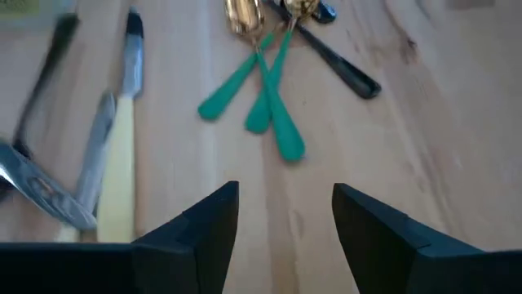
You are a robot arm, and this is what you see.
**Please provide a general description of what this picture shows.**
The picture shows several pieces of cutlery, including spoons with green handles, lying on a wooden surface in front of two gripper fingers.

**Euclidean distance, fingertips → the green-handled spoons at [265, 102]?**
11.6 centimetres.

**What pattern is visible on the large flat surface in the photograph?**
The surface displays a wood-grain pattern with darker streaks.

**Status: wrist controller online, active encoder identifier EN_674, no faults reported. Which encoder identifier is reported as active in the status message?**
EN_674

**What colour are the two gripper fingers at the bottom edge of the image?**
The two gripper fingers are black.

